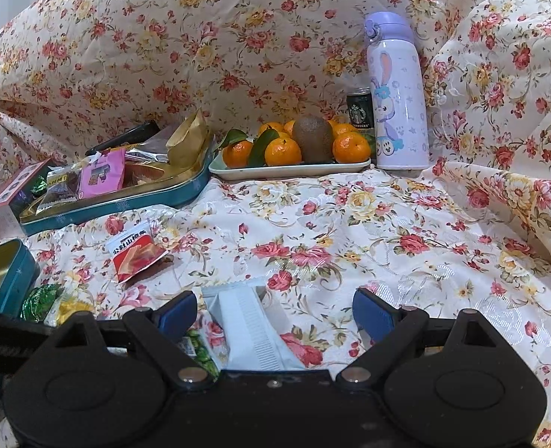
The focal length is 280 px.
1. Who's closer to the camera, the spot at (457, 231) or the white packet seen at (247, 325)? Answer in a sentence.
In the comparison between the spot at (457, 231) and the white packet seen at (247, 325), the closer to the camera is the white packet seen at (247, 325).
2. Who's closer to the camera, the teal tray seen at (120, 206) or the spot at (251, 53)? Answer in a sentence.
In the comparison between the teal tray seen at (120, 206) and the spot at (251, 53), the closer to the camera is the teal tray seen at (120, 206).
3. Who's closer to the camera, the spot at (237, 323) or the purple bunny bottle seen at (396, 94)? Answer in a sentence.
In the comparison between the spot at (237, 323) and the purple bunny bottle seen at (396, 94), the closer to the camera is the spot at (237, 323).
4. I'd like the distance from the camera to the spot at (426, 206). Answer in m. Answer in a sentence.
From where the picture was taken, the spot at (426, 206) is about 0.223 m away.
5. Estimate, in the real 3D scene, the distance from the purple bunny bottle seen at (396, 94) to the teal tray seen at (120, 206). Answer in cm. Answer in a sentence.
The 3D distance between the purple bunny bottle seen at (396, 94) and the teal tray seen at (120, 206) comes to 32.2 cm.
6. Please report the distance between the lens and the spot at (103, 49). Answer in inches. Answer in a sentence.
The spot at (103, 49) is at a depth of 11.5 in.
